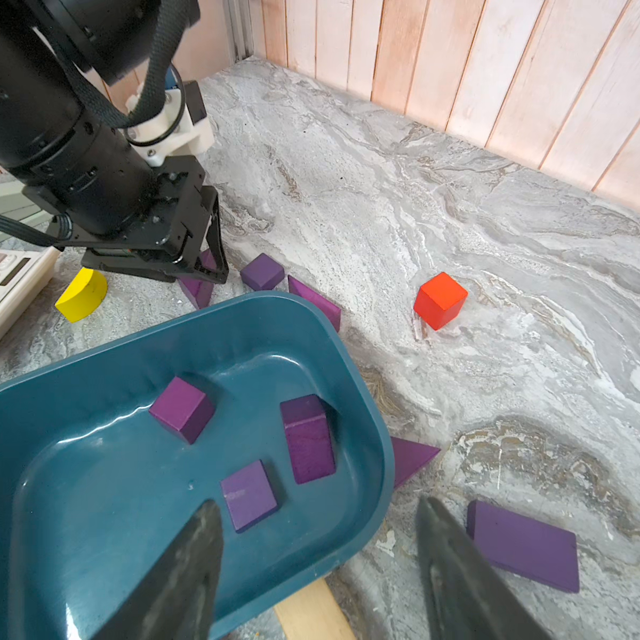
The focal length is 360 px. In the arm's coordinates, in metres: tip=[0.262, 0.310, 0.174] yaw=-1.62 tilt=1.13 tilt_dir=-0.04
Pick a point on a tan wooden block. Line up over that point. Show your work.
Tan wooden block: pixel (314, 608)
Spot straight below the gripper: (327, 563)
Offset right in the image ≈ -0.006 m
Offset up in the image ≈ -0.016 m
Image right, in the arm's axes = (cos(yaw), sin(yaw)) = (cos(-1.62), sin(-1.62)) = (-0.049, -0.999)
Image up, in the arm's axes = (-sin(yaw), cos(yaw)) = (0.999, -0.049)
Move = offset right · image right + offset up · image up = -0.006 · (-0.049, -0.999) + (-0.016) · (0.999, -0.049) = (-0.016, 0.007) m
Target = tip + move = (0.262, 0.310) + (-0.016, 0.007) = (0.246, 0.317) m
Distance to move = √((-0.016)² + 0.007²) = 0.017 m
Lined up already (within 0.02 m)? 0.017 < 0.02, so yes
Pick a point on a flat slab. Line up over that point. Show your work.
Flat slab: pixel (521, 546)
Spot straight below the gripper: (327, 563)
Offset right in the image ≈ 0.119 m
Offset up in the image ≈ 0.014 m
Image right, in the arm's axes = (cos(yaw), sin(yaw)) = (cos(-1.62), sin(-1.62)) = (-0.049, -0.999)
Image up, in the arm's axes = (-sin(yaw), cos(yaw)) = (0.999, -0.049)
Move = offset right · image right + offset up · image up = 0.119 · (-0.049, -0.999) + 0.014 · (0.999, -0.049) = (0.008, -0.120) m
Target = tip + move = (0.262, 0.310) + (0.008, -0.120) = (0.270, 0.190) m
Distance to move = √(0.008² + (-0.120)²) = 0.120 m
Lined up already (within 0.02 m)? 0.120 ≥ 0.02, so no
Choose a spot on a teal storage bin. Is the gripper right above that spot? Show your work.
Teal storage bin: pixel (81, 498)
Spot straight below the gripper: (327, 563)
Offset right in the image ≈ -0.170 m
Offset up in the image ≈ 0.039 m
Image right, in the arm's axes = (cos(yaw), sin(yaw)) = (cos(-1.62), sin(-1.62)) = (-0.049, -0.999)
Image up, in the arm's axes = (-sin(yaw), cos(yaw)) = (0.999, -0.049)
Move = offset right · image right + offset up · image up = -0.170 · (-0.049, -0.999) + 0.039 · (0.999, -0.049) = (0.047, 0.168) m
Target = tip + move = (0.262, 0.310) + (0.047, 0.168) = (0.309, 0.478) m
Distance to move = √(0.047² + 0.168²) = 0.174 m
Lined up (within 0.02 m)? 0.174 ≥ 0.02, so no
